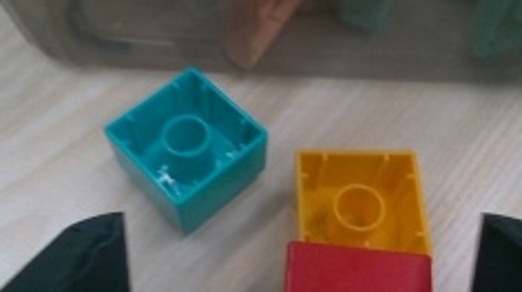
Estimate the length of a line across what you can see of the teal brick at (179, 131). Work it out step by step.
Real size: about 3.6 cm
Opposite edges: (149, 96), (234, 195)
Apparent size = sqrt((234 - 149)^2 + (195 - 96)^2) = 130 px
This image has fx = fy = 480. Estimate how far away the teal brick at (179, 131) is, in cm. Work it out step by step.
Depth = focal length * real size / apparent size = 480 * 3.6 / 130 = 13.3 cm
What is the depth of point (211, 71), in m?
0.165
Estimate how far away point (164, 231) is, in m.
0.142
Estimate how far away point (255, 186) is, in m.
0.147
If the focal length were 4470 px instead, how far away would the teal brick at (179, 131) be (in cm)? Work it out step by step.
Depth = focal length * real size / apparent size = 4470 * 3.6 / 130 = 123.8 cm
